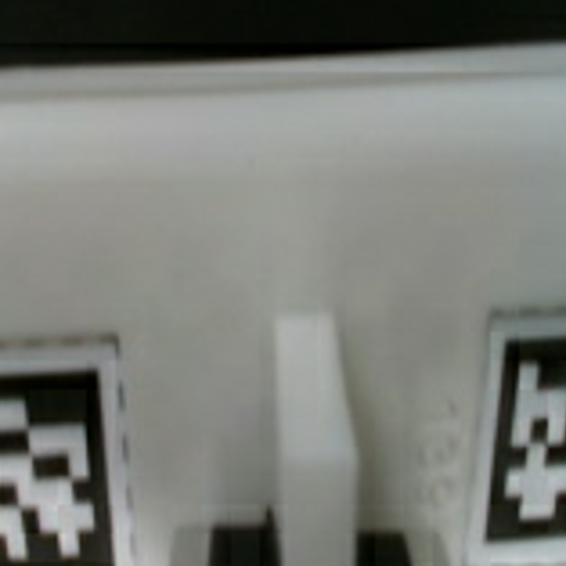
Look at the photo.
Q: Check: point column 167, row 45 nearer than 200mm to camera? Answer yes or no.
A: yes
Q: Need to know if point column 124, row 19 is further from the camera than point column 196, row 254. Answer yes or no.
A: yes
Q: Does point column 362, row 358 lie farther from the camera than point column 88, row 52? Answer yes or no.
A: no
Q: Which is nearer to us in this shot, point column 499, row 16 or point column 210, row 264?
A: point column 210, row 264
